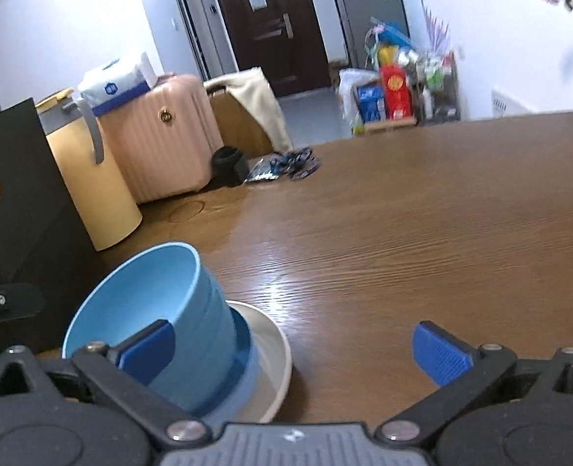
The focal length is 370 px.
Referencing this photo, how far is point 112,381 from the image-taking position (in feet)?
0.225

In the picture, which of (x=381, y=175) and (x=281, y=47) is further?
(x=281, y=47)

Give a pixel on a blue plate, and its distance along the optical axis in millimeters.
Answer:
(246, 367), 277 millimeters

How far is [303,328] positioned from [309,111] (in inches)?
154.06

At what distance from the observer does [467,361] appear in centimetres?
8.5

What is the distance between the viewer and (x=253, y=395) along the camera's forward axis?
0.287 m

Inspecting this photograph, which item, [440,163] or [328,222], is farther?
[440,163]

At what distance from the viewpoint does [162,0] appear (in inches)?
100.96

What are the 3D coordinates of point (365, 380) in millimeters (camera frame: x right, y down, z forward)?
(68, 128, 292)

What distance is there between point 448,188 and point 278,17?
448.4 cm

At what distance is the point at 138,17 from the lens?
2.236 metres

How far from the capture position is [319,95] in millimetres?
4463

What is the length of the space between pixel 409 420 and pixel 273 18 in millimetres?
4910

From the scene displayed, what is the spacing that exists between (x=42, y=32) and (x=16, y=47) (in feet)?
0.741

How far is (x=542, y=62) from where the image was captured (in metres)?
0.907

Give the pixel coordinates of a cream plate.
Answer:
[277,367]

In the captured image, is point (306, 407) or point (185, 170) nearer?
point (306, 407)

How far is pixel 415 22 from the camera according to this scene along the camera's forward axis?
2338 millimetres

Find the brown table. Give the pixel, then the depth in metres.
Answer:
(442,237), 0.422 metres

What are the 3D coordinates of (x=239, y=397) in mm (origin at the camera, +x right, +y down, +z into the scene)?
(-37, 129, 265)
